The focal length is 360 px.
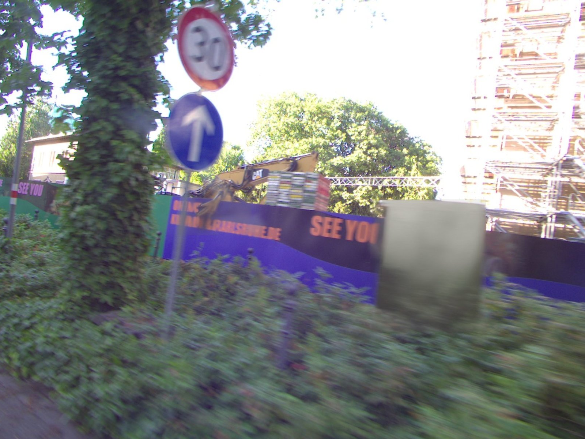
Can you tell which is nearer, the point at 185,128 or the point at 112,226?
the point at 185,128

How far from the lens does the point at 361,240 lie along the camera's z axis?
6.34 m

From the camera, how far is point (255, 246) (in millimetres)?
7218

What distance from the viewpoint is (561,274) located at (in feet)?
17.2

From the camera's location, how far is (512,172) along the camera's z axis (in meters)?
16.4

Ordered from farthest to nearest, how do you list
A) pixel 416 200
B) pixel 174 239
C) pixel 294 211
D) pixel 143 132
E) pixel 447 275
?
pixel 416 200
pixel 174 239
pixel 294 211
pixel 447 275
pixel 143 132

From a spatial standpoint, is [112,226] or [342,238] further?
[342,238]

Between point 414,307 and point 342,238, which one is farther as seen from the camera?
point 342,238

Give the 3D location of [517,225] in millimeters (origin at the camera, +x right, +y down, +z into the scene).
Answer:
(10419, 256, 16625)

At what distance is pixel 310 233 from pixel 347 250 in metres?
0.81

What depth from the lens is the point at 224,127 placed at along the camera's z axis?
306 cm

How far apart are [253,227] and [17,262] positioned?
3.81 m

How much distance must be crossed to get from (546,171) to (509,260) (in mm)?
12834

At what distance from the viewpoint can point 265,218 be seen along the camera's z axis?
7.19 metres

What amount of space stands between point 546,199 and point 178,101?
18.3 meters

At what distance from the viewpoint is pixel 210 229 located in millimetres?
7874

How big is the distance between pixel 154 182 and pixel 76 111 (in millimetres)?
1017

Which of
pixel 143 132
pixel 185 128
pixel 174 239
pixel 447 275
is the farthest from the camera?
pixel 174 239

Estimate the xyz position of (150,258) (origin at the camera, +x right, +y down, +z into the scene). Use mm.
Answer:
(-1628, 427, 4123)

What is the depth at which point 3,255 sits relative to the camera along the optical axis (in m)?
5.00

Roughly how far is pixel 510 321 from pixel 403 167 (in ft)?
122

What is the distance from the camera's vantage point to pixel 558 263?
5.26 metres

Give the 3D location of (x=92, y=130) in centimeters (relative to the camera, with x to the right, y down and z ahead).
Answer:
(-196, -83, 357)
